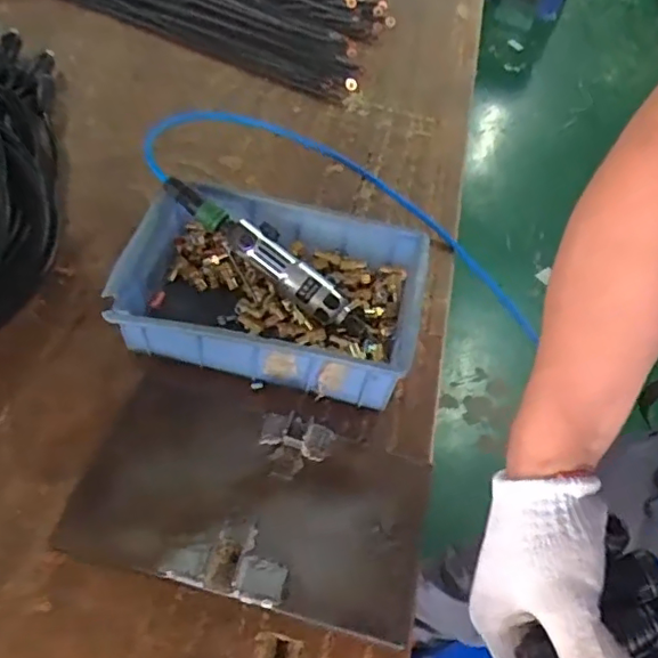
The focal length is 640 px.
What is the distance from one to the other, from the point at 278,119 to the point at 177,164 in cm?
18.3

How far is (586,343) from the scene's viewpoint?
383mm

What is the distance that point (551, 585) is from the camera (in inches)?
13.49

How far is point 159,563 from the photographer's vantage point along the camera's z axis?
0.519 metres

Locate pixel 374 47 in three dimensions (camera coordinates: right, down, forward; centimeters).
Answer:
(7.9, -49.1, 113.4)

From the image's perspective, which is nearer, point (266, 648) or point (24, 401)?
point (266, 648)

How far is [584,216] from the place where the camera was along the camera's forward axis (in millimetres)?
401

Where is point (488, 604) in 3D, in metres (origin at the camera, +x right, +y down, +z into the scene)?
(0.095, 0.164, 0.378)

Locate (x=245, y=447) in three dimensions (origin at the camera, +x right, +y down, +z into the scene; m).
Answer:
(-0.077, 0.110, 0.592)

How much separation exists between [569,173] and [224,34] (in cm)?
168.8

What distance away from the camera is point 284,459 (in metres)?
0.591

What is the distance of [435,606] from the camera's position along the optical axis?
1.002m

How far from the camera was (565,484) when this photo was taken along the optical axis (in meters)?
0.370

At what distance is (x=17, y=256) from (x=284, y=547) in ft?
1.393

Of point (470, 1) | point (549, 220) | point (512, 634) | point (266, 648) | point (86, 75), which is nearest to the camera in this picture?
point (512, 634)

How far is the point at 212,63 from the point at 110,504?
0.795 meters

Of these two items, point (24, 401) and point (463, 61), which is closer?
point (24, 401)

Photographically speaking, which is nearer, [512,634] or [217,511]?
[512,634]

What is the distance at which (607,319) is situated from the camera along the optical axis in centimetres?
38.3

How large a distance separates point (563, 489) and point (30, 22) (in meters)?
1.091

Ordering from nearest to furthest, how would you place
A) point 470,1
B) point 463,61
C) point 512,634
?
1. point 512,634
2. point 463,61
3. point 470,1

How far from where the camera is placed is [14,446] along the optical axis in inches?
22.78

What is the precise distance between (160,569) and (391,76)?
0.864 m
